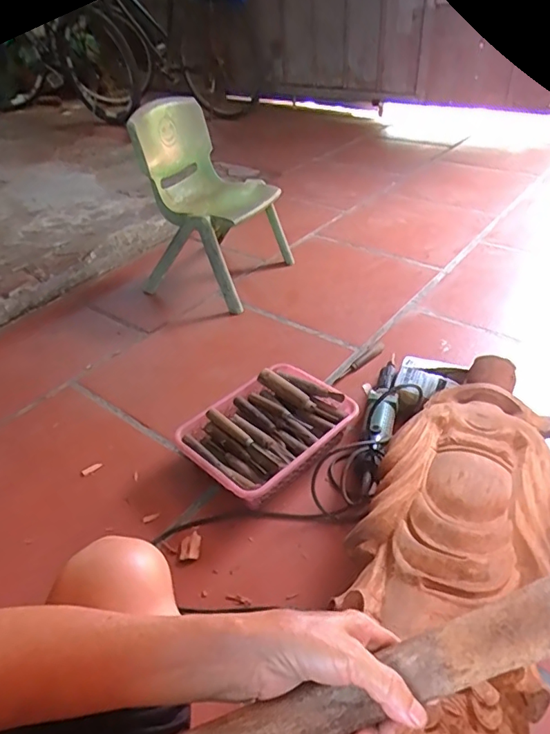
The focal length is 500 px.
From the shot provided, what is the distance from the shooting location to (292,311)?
1.471 m

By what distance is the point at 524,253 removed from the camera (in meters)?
1.696

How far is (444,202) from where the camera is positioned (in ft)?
6.645

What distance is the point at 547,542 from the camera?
68.3 centimetres

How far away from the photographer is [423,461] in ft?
2.592

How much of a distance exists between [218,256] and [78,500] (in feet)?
2.266

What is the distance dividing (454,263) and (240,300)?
732 mm

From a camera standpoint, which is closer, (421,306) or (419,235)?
(421,306)

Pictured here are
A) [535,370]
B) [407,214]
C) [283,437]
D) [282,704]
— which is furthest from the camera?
[407,214]

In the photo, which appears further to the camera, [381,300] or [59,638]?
[381,300]

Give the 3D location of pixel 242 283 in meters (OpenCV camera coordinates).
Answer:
(-0.101, -0.261, 1.580)

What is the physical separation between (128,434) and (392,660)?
0.832 metres

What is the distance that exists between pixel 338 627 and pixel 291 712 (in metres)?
0.059

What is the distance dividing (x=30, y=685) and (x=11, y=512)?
2.316 ft

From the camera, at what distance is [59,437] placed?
108.9 cm

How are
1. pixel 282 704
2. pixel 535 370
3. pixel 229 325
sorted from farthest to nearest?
pixel 229 325
pixel 535 370
pixel 282 704

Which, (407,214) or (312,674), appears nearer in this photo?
(312,674)

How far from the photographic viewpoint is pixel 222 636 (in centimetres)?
33.6

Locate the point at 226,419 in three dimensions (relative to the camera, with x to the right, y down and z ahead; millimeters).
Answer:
(-96, 105, 1000)

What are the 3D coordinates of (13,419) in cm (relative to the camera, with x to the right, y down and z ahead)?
(-59.9, 11.9, 115.6)

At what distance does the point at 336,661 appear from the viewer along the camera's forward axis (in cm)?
32.6

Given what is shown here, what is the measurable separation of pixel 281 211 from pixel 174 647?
1801 millimetres

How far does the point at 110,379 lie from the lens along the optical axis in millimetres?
1261
